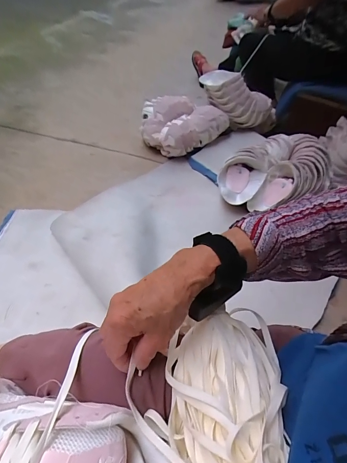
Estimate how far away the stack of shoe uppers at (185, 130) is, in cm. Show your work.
Opposite edges: (140, 127), (228, 126)
Physical size ≈ 40.4 cm
Size in the image = √((228 - 140)² + (127 - 126)²) = 88 px
Focal length ≈ 290 px
Depth = focal length × physical size / size in the image = 290 × 40.4 / 88 = 133.1 cm
